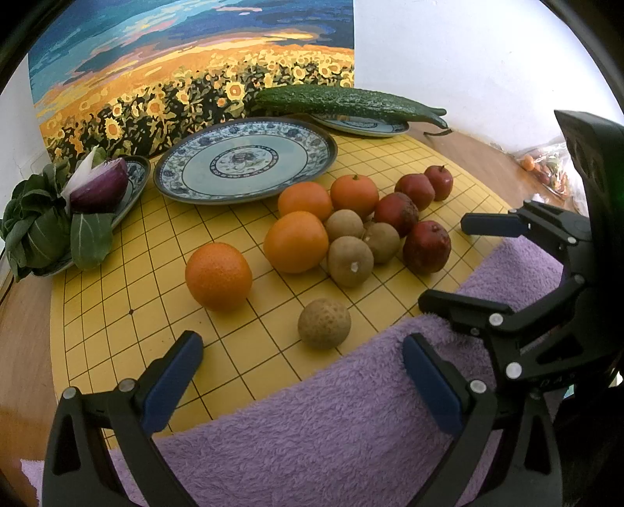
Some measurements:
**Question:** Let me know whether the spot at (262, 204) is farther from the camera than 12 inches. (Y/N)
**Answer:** N.

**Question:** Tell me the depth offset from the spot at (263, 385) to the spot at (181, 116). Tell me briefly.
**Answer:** About 5.4 inches further away.

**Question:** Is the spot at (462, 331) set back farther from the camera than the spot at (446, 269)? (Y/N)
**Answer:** N.

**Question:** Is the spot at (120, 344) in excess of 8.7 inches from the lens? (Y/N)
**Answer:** N.

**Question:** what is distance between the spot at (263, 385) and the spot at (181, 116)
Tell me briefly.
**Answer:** The distance is about 12.5 inches.

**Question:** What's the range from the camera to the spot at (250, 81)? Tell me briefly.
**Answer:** 10.0 inches or so.

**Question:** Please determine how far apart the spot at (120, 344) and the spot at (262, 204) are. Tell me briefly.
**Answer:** roughly 5.5 inches

